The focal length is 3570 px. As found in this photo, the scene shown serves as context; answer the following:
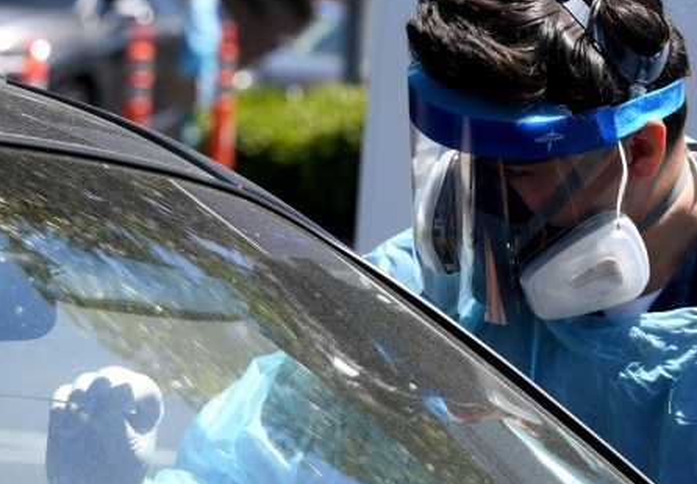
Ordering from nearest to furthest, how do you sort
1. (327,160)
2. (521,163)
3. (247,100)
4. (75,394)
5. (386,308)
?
(75,394) → (386,308) → (521,163) → (327,160) → (247,100)

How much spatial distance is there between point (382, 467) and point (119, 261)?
0.99ft

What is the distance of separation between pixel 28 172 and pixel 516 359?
1.48 metres

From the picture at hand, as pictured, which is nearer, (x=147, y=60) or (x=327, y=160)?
(x=327, y=160)

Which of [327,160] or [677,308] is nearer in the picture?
[677,308]

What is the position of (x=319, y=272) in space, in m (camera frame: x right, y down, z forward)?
(-0.03, 0.03, 3.54)

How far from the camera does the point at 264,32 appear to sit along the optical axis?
55.0 metres

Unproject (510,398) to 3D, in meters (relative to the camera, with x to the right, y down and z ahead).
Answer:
(0.16, 0.16, 3.54)

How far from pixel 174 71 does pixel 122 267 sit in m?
25.3

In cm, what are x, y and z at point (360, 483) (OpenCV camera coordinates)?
(1, 21, 315)

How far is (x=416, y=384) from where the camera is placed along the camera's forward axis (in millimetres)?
3403

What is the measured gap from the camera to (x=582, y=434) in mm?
3572

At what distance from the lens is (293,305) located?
3.41m

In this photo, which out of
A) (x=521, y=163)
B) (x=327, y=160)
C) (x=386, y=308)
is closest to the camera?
(x=386, y=308)

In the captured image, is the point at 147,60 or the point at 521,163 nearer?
the point at 521,163

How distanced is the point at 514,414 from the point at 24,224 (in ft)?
1.99

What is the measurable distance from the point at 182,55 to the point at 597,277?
79.4 feet

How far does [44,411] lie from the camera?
3.00 meters

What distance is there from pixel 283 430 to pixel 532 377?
54.9 inches

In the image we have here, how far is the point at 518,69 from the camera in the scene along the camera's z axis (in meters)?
4.08

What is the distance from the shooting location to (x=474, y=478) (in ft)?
10.9

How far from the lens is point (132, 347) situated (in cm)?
312

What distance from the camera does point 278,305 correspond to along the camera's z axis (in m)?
3.38
